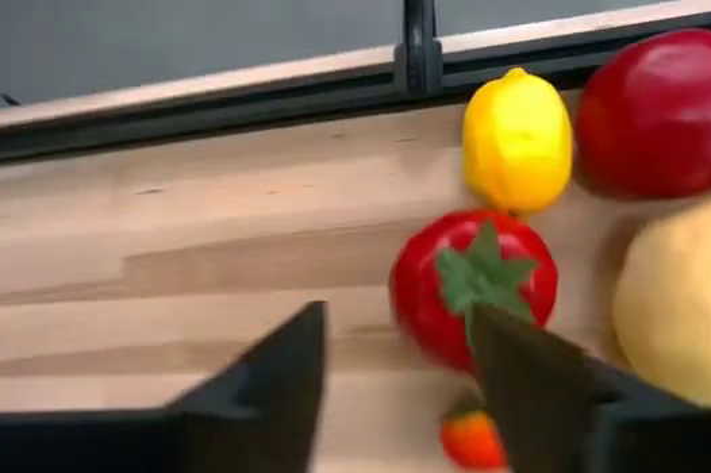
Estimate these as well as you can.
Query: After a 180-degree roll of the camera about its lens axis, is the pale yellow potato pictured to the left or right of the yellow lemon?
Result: Left
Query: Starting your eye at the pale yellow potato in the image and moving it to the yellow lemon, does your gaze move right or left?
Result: Left
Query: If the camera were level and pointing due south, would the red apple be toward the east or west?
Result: West
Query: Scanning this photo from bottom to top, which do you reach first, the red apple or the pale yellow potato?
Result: The pale yellow potato
